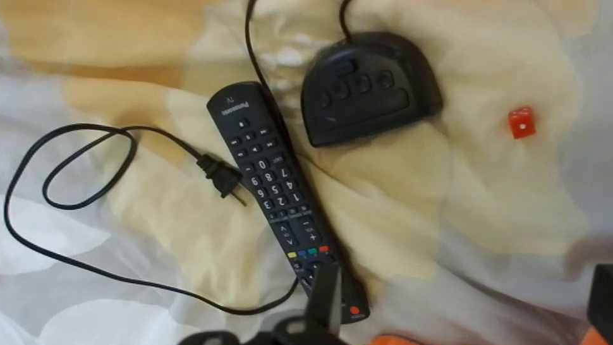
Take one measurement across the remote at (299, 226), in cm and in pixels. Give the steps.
True size ≈ 21.1 cm
Edge pixels: (231, 85), (347, 323)
Size in the image = √((347 − 231)² + (323 − 85)²) = 265 px
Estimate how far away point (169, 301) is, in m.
0.44
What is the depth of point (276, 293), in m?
0.41
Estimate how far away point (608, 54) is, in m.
0.31
